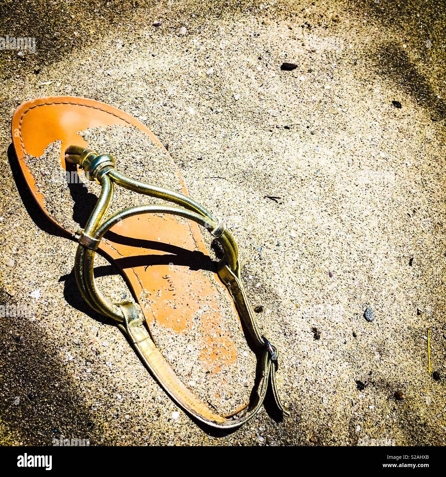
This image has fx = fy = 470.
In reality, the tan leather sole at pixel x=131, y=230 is 7.0 centimetres wide.
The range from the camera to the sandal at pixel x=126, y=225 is 31.8 centimetres.
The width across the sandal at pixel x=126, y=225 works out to 9.4 centimetres.
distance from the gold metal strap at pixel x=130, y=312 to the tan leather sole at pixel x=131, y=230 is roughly 5.7 centimetres
